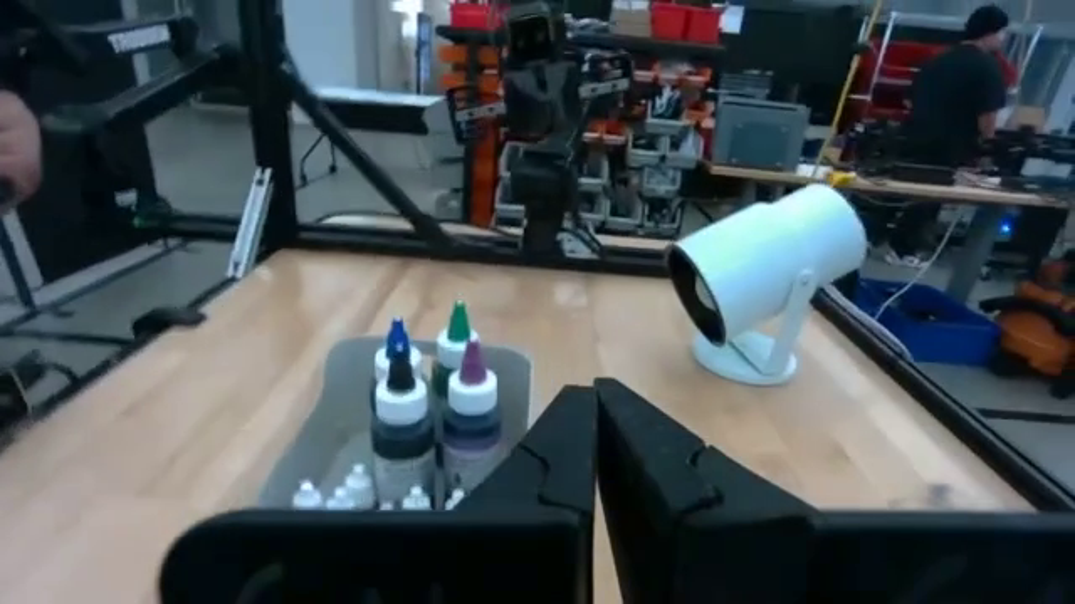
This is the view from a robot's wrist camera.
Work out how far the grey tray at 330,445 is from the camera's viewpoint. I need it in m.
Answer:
Somewhere near 0.368 metres.
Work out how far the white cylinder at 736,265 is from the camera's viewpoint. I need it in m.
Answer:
Somewhere near 0.467 metres.
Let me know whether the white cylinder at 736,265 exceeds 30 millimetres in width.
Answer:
yes
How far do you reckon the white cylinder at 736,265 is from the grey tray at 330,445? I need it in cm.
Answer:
Looks like 34.9 centimetres.
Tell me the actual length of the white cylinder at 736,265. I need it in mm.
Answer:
Estimated 169 millimetres.
